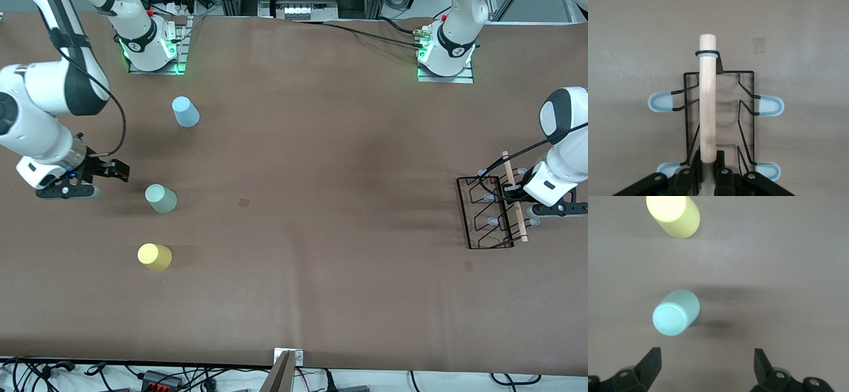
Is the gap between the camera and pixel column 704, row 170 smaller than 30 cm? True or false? true
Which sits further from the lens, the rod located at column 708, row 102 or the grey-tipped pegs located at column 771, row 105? the grey-tipped pegs
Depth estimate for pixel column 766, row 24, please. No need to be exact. about 29 cm
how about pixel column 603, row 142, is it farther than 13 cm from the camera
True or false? true
